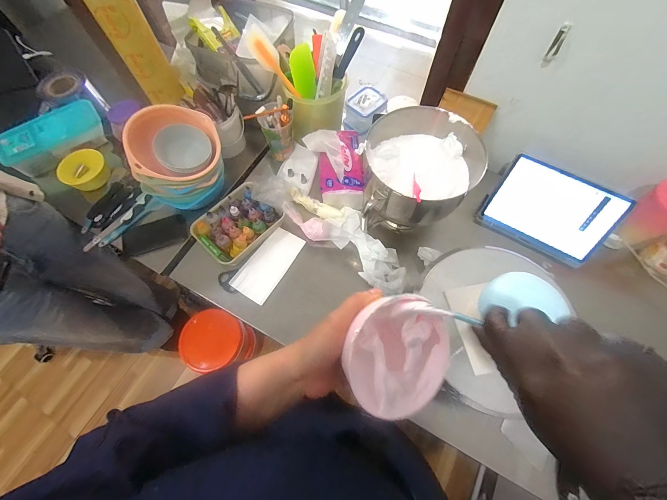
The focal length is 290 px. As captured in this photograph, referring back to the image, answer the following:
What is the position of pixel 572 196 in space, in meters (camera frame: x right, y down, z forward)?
(0.537, -0.120, 0.667)

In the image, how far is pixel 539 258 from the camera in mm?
722

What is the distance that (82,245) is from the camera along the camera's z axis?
74.9 centimetres

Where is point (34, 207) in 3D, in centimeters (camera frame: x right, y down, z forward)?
(-70.3, -10.0, 68.4)

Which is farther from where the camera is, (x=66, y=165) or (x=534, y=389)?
(x=66, y=165)

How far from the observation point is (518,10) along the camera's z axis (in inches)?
21.47

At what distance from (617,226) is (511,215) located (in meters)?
0.21

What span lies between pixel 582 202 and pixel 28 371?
2.03 metres

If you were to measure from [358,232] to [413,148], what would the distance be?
9.29 inches

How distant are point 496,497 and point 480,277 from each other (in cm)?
97.2

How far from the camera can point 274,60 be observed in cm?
66.1

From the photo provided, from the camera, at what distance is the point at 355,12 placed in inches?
26.43

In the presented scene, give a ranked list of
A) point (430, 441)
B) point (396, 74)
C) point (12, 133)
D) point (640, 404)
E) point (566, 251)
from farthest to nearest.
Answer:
point (396, 74), point (430, 441), point (12, 133), point (566, 251), point (640, 404)

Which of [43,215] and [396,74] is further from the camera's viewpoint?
[396,74]

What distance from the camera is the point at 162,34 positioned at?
4.827ft

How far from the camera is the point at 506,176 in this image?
2.304 feet

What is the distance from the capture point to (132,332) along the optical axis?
1118 mm

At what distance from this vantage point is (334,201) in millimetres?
745

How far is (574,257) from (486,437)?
44.7cm

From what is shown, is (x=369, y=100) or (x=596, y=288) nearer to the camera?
(x=369, y=100)

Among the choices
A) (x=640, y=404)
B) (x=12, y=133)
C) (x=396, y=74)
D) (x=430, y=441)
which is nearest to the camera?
(x=640, y=404)

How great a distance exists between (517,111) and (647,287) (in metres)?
0.55

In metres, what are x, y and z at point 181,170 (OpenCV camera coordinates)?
(-0.337, -0.176, 0.648)
